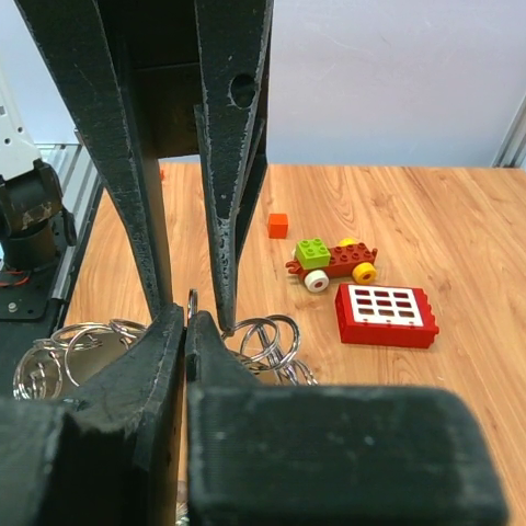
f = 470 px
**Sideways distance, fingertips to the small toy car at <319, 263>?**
Approximately 14.1 centimetres right.

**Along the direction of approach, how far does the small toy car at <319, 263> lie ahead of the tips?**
28.0 centimetres along the approach axis.

